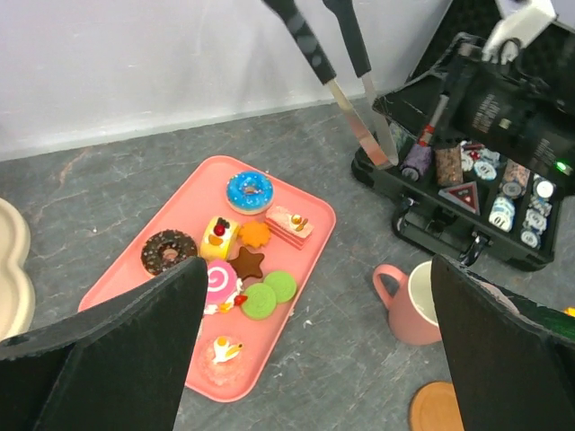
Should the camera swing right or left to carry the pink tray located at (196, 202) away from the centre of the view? Right
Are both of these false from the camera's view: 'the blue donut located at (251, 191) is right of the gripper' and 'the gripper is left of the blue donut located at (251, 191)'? Yes
